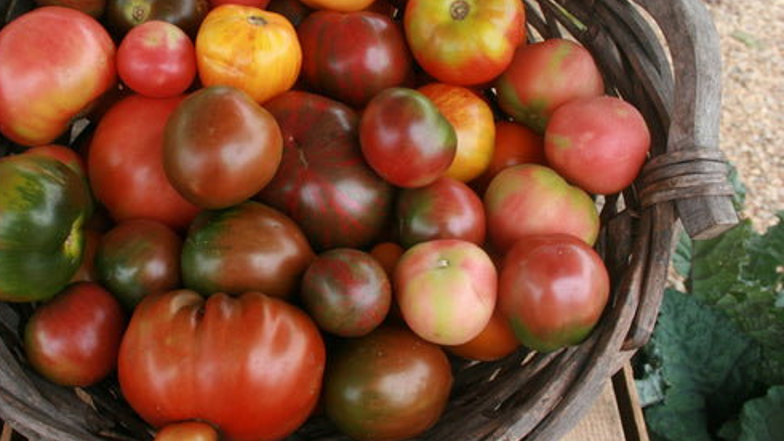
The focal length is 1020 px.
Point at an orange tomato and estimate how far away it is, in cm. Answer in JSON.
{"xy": [248, 50], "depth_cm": 61.6}
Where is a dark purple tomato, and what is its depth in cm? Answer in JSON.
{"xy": [325, 173], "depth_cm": 60.0}
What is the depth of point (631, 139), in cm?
59.4
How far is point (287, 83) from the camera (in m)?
0.649
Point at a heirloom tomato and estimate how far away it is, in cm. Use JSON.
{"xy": [223, 365], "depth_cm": 52.5}
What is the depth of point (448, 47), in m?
0.643
